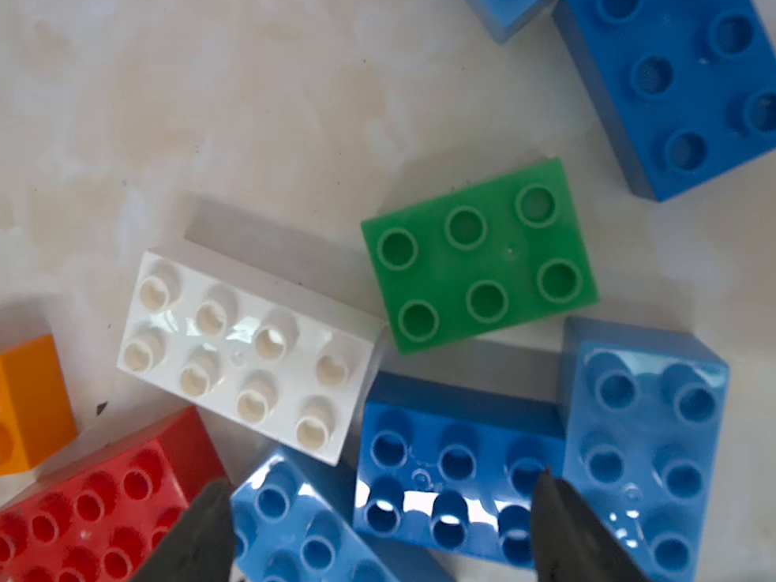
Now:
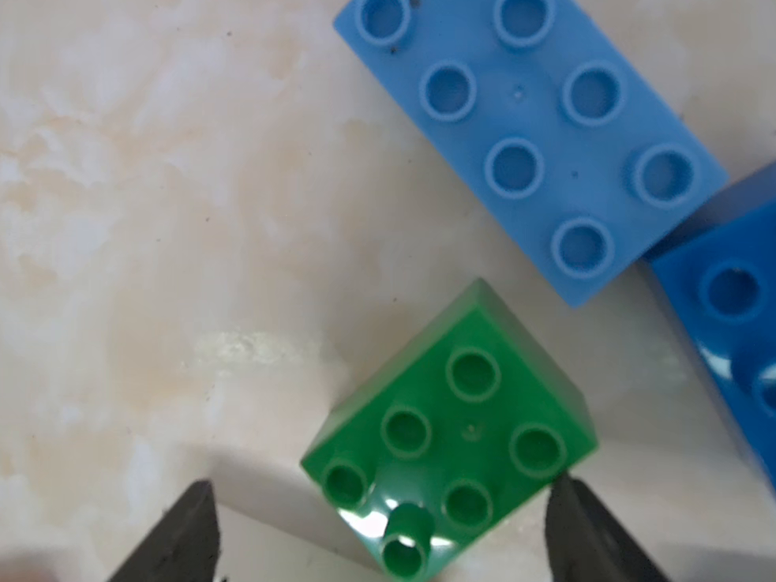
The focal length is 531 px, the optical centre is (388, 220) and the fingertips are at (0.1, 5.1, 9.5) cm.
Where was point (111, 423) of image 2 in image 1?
[109, 176]
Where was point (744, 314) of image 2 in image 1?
[626, 17]
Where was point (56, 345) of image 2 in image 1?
[63, 106]
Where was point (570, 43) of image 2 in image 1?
out of view
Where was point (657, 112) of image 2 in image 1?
out of view
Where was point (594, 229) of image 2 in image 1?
out of view
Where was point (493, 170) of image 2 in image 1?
out of view
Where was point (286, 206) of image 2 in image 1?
out of view
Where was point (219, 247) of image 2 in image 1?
[217, 16]
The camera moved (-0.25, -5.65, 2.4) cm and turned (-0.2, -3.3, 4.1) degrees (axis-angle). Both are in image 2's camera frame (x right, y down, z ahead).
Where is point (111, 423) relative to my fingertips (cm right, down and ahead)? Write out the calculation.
Same point in image 1: (109, 176)
Lens distortion: small
Without the rotation = (109, 176) rotated by (0.2, 3.3, -4.1) degrees = (144, 194)
Shift in y = 194 − 423 = -229 px
Pixels from centre = 194 − 220 = -26 px
Depth = (focal length × move down − pixels from centre × move ahead) / shift = (531 × (-5.65) − (-26) × 2.4) / (-229) = (-3000.15 − (-62.4)) / (-229) = -2937.75 / (-229) = 12.8 cm
Right of the camera ≈ -6.7 cm
Down from the camera ≈ 4.6 cm
From the fingertips = (right, down, depth) − fingertips = (-6.7, 4.6, 12.8) − (0.1, 5.1, 9.5) = (-6.8, -0.5, 3.3) cm
If I closed now, would that point be between the fingertips? no
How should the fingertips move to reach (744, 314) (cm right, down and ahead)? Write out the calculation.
Same point in image 1: (626, 17)
Lens distortion: small
Without the rotation = (626, 17) rotated by (0.2, 3.3, -4.1) degrees = (648, -9)
Shift in y = -9 − 314 = -323 px
Pixels from centre = -9 − 220 = -229 px
Depth = (focal length × move down − pixels from centre × move ahead) / shift = (531 × (-5.65) − (-229) × 2.4) / (-323) = (-3000.15 − (-549.6)) / (-323) = -2450.55 / (-323) = 7.6 cm
Right of the camera = (x − centre x) × depth / focal length = (744 − 388) × 7.6 / 531 = 5.1 cm
Down from the camera = (y − centre y) × depth / focal length = (314 − 220) × 7.6 / 531 = 1.3 cm
From the fingertips = (right, down, depth) − fingertips = (5.1, 1.3, 7.6) − (0.1, 5.1, 9.5) = (5.0, -3.8, -1.9) cm
If I closed now, would that point be between the fingertips? no
